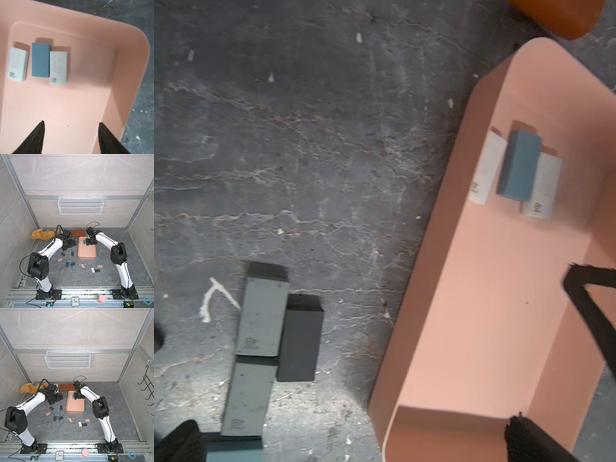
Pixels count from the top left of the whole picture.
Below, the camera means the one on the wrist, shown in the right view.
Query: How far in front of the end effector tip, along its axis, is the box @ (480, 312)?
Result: Roughly 14.3 cm.
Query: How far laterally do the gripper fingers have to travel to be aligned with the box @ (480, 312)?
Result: I'd say 9.9 cm right.
